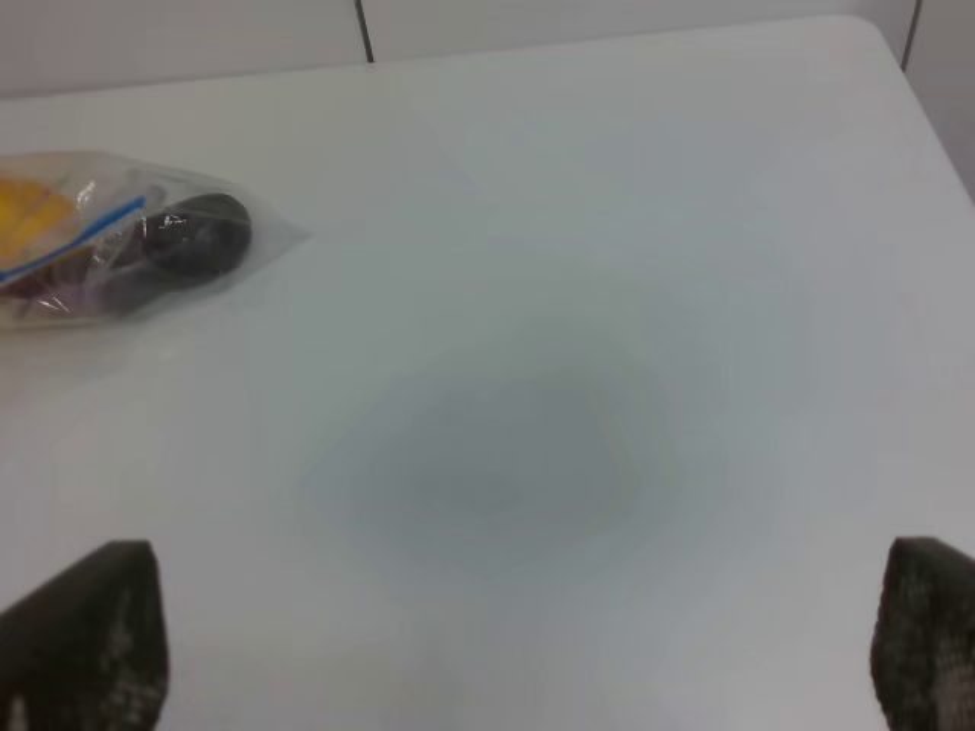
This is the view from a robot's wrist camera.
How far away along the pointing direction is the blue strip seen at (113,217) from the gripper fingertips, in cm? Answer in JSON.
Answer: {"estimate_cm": 39.9}
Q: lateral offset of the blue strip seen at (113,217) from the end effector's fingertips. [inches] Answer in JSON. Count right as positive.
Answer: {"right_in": -8.1}
